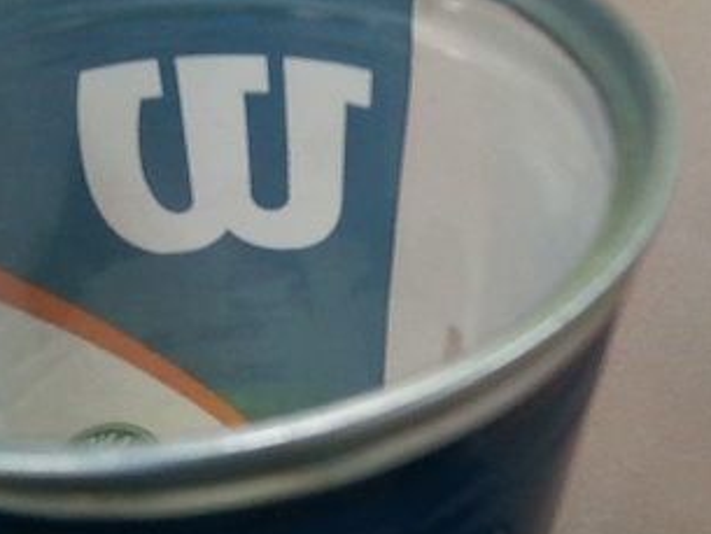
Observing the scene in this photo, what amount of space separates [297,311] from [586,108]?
6.3 cm

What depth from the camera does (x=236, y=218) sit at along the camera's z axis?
145 mm

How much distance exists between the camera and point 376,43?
0.427 feet

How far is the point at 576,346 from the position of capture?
3.06 inches

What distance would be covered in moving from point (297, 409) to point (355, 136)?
0.050 metres

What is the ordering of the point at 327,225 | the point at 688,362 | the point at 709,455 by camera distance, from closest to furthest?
1. the point at 327,225
2. the point at 709,455
3. the point at 688,362

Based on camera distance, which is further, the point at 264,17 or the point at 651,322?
the point at 651,322

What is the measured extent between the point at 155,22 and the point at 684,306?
0.941 feet

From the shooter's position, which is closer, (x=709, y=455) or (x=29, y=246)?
(x=29, y=246)

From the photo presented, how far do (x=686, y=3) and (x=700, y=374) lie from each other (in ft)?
1.110

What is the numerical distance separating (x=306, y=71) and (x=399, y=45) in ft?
0.048

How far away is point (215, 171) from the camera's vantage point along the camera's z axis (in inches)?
5.58

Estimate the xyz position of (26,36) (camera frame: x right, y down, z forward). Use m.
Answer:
(-0.047, -0.033, 0.128)

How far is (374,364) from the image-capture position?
0.152m

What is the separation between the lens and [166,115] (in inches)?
5.41

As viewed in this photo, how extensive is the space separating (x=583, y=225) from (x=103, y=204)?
0.075 m

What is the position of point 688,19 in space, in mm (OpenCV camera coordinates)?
(204, -151, 573)

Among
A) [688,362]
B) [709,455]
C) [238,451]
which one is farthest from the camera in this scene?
[688,362]

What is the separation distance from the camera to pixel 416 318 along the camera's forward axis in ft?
0.479

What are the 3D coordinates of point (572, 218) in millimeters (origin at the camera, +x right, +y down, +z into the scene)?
(26, -6, 110)

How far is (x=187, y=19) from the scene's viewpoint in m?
0.133

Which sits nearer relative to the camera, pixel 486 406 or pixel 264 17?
pixel 486 406

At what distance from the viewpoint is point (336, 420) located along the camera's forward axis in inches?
2.52
